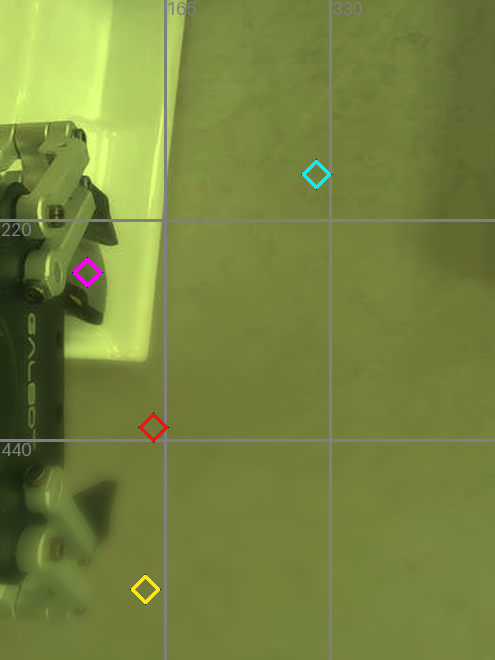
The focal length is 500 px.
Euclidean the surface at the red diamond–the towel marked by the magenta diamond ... 169 mm
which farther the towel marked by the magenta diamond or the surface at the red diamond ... the surface at the red diamond
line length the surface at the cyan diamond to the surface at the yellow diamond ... 419 mm
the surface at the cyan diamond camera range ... 439 mm
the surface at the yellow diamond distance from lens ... 464 mm
